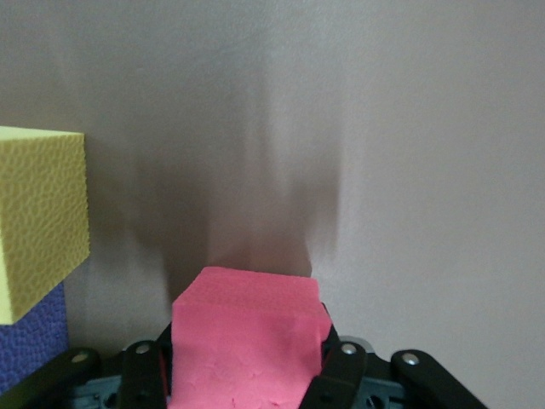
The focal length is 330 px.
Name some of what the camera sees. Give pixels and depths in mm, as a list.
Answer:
- purple block [30,336]: 140 mm
- red block [248,340]: 120 mm
- yellow block [38,213]: 118 mm

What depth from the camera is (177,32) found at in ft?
0.467

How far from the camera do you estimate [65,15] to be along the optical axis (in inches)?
5.39

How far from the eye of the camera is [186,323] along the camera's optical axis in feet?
0.392

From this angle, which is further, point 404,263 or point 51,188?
point 404,263

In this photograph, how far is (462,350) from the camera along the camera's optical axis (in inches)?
7.95

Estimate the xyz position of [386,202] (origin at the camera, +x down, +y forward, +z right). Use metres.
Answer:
(-0.003, 0.172, 0.058)

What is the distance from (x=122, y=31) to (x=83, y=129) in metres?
0.046

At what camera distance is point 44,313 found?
0.492 feet

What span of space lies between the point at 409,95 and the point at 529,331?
0.166 metres

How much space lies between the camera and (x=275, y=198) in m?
0.166

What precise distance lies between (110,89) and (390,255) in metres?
0.161

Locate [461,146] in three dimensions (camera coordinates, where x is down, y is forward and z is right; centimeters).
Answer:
(-3.1, 16.8, 9.6)

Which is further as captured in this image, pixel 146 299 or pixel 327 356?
pixel 146 299

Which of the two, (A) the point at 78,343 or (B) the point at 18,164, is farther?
(A) the point at 78,343

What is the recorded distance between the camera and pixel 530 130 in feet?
0.558

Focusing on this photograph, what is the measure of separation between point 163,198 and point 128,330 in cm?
7.6

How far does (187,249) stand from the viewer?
0.168 meters
